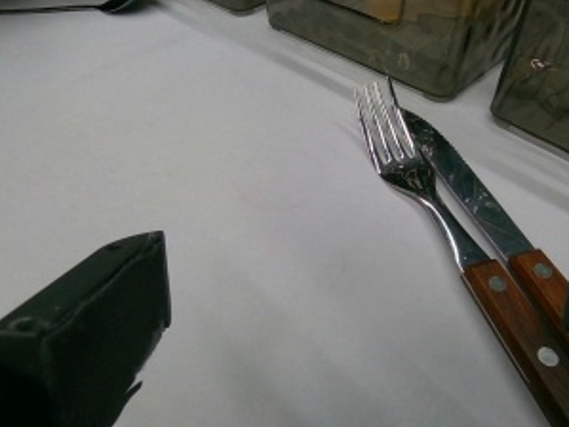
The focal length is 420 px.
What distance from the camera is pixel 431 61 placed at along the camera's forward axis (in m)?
0.204

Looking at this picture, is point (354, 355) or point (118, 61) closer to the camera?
point (354, 355)

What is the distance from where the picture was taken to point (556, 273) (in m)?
0.132

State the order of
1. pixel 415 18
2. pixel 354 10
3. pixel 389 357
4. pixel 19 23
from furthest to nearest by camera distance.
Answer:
pixel 19 23 → pixel 354 10 → pixel 415 18 → pixel 389 357

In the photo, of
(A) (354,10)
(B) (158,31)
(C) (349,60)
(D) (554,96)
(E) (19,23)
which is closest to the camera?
(D) (554,96)

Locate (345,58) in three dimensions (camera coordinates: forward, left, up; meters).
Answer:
(0.253, -0.038, 0.096)

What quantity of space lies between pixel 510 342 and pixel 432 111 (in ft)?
0.425

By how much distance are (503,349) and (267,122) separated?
0.497 feet

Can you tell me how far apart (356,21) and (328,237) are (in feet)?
0.439

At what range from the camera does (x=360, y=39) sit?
0.762 ft

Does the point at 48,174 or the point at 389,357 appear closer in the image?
the point at 389,357

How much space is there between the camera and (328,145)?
0.658 feet

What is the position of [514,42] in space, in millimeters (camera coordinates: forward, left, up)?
(171, -100, 74)

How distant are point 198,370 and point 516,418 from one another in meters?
0.097

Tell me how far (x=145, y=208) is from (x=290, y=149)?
0.234 feet

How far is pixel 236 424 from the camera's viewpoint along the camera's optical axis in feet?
0.403

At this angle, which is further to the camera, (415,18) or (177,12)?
(177,12)

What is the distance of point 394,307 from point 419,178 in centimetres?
6.3

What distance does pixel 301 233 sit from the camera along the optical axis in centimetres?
16.7

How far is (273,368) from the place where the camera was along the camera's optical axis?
0.433 feet

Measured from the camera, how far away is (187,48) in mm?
282

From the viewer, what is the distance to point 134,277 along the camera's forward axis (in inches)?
2.83

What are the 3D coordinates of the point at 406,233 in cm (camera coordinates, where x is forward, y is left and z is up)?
(16.1, -4.9, -0.8)
